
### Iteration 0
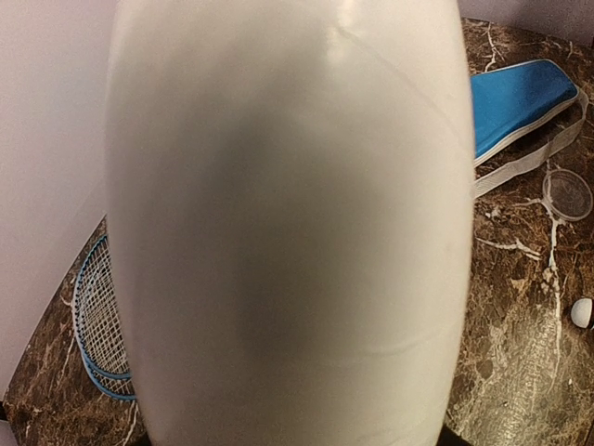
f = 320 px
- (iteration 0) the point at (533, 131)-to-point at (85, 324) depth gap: 65 mm

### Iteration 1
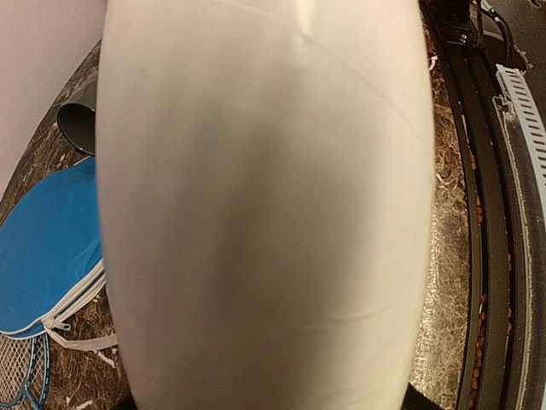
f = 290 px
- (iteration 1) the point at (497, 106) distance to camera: 248 mm

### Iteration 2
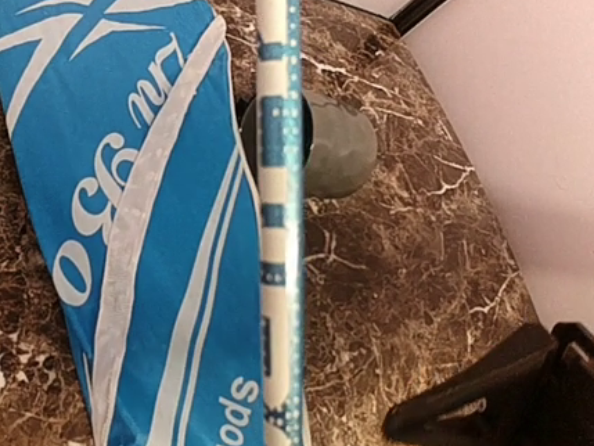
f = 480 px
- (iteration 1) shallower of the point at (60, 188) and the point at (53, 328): the point at (53, 328)

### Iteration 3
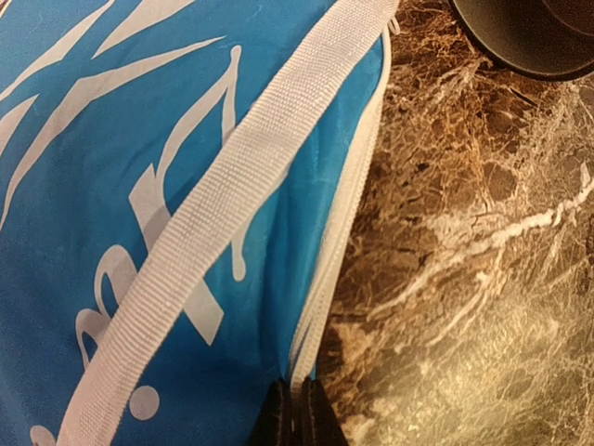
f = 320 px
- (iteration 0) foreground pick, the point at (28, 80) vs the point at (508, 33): the point at (28, 80)
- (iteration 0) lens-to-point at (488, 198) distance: 291 mm
